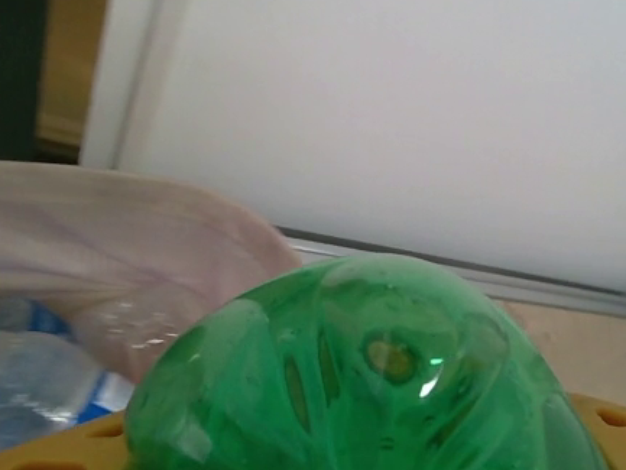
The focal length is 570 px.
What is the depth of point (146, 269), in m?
0.317
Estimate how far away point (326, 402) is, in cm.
6.7
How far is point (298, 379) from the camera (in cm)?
6.8
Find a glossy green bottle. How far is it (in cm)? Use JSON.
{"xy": [373, 438], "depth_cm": 6.5}
